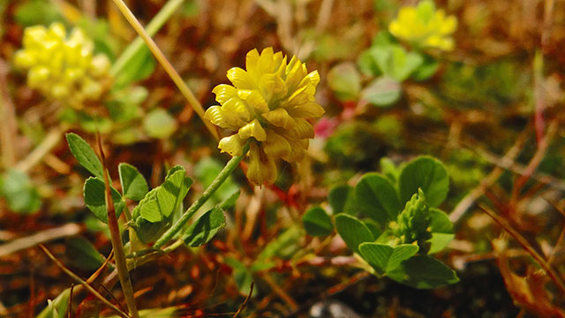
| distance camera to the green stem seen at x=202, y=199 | 5.5 centimetres |
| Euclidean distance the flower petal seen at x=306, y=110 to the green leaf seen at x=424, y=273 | 1.8 centimetres |
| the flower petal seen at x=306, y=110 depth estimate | 5.6 centimetres |
